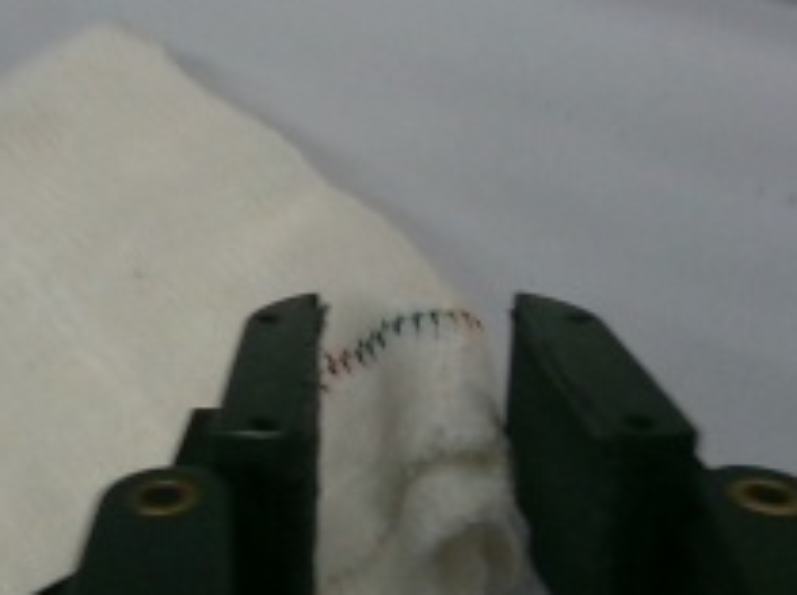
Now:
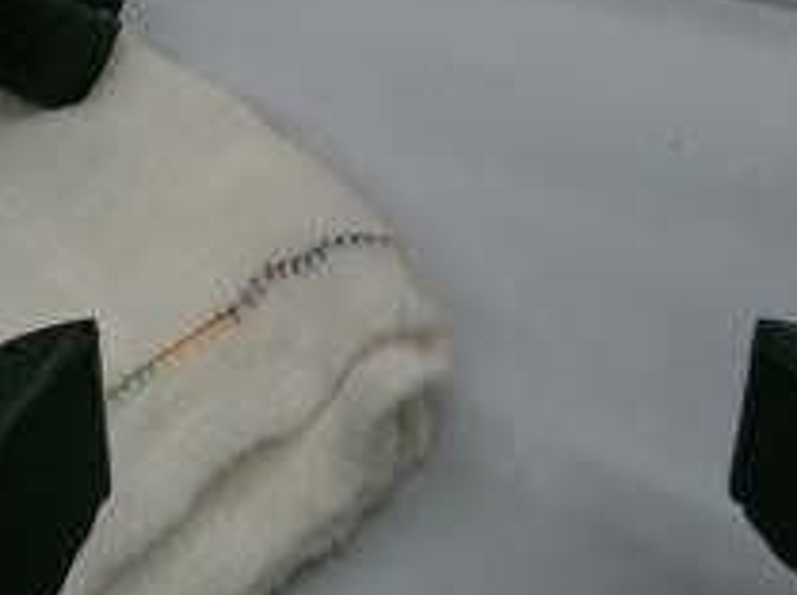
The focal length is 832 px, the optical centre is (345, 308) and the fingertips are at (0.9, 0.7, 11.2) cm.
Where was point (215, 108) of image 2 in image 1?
[264, 154]
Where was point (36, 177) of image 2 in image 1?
[53, 234]
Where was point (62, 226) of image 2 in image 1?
[89, 297]
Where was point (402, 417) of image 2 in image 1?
[488, 550]
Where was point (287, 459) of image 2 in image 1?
out of view
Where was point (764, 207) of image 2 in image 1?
out of view
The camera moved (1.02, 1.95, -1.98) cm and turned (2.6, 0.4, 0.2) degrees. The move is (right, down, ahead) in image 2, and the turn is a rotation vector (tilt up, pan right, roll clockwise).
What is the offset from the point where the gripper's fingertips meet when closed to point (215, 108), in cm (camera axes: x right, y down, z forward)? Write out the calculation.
Same point in image 1: (264, 154)
Lens distortion: small
Without the rotation = (264, 154) rotated by (-2.6, -0.4, -0.2) degrees = (258, 193)
Disparity in y = 193 − 108 = 85 px
Pixels from centre = 193 − 308 = -115 px
Depth = (focal length × move down − pixels from centre × move ahead) ÷ disparity = (832 × 1.95 − (-115) × (-1.98)) ÷ 85 = (1622.4 − 227.7) ÷ 85 = 1394.7 ÷ 85 = 16.4 cm
Right of the camera = (x − centre x) × depth ÷ focal length = (215 − 345) × 16.4 ÷ 832 = -2.6 cm
Down from the camera = (y − centre y) × depth ÷ focal length = (108 − 308) × 16.4 ÷ 832 = -3.9 cm
From the fingertips = (right, down, depth) − fingertips = (-2.6, -3.9, 16.4) − (0.9, 0.7, 11.2) = (-3.5, -4.6, 5.2) cm
If I closed now, would that point be between the fingertips? no
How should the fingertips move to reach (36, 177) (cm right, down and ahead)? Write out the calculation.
Same point in image 1: (53, 234)
Lens distortion: small
Without the rotation = (53, 234) rotated by (-2.6, -0.4, -0.2) degrees = (47, 273)
Disparity in y = 273 − 177 = 96 px
Pixels from centre = 273 − 308 = -35 px
Depth = (focal length × move down − pixels from centre × move ahead) ÷ disparity = (832 × 1.95 − (-35) × (-1.98)) ÷ 96 = (1622.4 − 69.3) ÷ 96 = 1553.1 ÷ 96 = 16.2 cm
Right of the camera = (x − centre x) × depth ÷ focal length = (36 − 345) × 16.2 ÷ 832 = -6.0 cm
Down from the camera = (y − centre y) × depth ÷ focal length = (177 − 308) × 16.2 ÷ 832 = -2.6 cm
From the fingertips = (right, down, depth) − fingertips = (-6.0, -2.6, 16.2) − (0.9, 0.7, 11.2) = (-6.9, -3.3, 5.0) cm
If I closed now, would that point be between the fingertips? no
